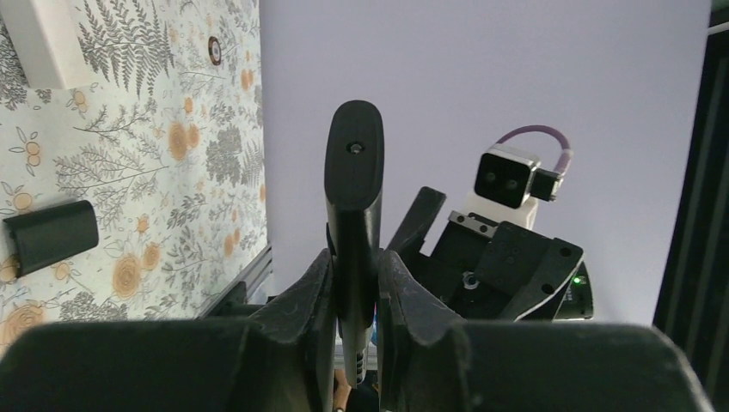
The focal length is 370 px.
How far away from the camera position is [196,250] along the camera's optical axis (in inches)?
19.43

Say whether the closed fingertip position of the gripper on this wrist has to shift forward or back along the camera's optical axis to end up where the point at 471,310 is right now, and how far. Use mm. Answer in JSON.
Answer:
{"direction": "forward", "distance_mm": 122}

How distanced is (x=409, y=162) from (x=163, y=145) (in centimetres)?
54.3

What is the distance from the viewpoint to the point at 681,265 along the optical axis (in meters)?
2.121

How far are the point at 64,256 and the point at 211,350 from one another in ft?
1.037

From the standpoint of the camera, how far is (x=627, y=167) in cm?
82.3

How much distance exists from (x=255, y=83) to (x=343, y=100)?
0.189m

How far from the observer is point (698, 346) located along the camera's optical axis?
6.591 ft

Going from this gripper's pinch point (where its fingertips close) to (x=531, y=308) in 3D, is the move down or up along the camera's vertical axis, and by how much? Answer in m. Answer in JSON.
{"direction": "down", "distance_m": 0.041}

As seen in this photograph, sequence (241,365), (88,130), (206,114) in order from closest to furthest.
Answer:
(241,365) → (88,130) → (206,114)

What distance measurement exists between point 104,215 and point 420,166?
2.108 feet

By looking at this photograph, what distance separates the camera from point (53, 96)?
0.265 meters

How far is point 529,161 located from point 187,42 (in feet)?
1.411

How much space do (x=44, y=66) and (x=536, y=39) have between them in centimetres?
83.4

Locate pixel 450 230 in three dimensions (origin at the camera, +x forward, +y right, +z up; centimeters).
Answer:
(31.2, 7.1, -1.7)

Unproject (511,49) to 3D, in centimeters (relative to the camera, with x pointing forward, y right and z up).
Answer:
(78.8, 31.3, 34.5)

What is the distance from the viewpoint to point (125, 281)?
347 mm

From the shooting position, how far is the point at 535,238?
0.269m

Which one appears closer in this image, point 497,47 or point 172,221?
point 172,221

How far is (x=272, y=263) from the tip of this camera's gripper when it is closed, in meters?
0.784

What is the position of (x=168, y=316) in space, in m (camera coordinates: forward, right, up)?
(0.424, -0.229, -0.123)

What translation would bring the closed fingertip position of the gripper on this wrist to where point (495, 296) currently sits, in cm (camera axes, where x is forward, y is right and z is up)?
(12.1, 9.7, -4.5)

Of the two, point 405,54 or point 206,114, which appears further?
point 405,54

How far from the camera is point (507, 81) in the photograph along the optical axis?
801mm

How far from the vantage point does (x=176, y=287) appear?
443 millimetres

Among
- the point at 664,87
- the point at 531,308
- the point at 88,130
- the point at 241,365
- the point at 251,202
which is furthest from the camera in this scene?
the point at 664,87

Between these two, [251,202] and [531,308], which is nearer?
[531,308]
